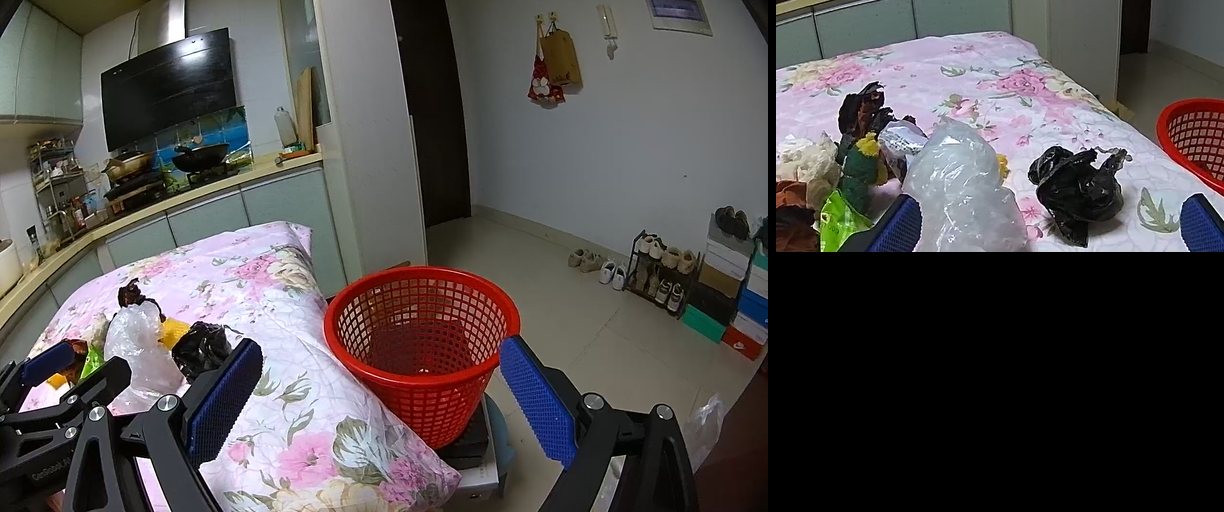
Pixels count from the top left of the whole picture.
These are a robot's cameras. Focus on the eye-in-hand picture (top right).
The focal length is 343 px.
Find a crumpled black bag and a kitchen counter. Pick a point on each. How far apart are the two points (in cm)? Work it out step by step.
Crumpled black bag: pixel (1076, 188), depth ≈ 20.6 cm
Kitchen counter: pixel (827, 0), depth ≈ 93.5 cm
Gap across the image ≈ 86.1 cm
Depth gap = 93.5 - 20.6 = 72.9 cm
Total distance = sqrt(gap across the image^2 + depth gap^2) = sqrt(86.1^2 + 72.9^2) = 112.8 cm
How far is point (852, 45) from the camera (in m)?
1.040
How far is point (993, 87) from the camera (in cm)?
40.7
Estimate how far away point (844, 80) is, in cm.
44.8
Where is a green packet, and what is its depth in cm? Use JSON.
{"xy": [838, 222], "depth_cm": 16.8}
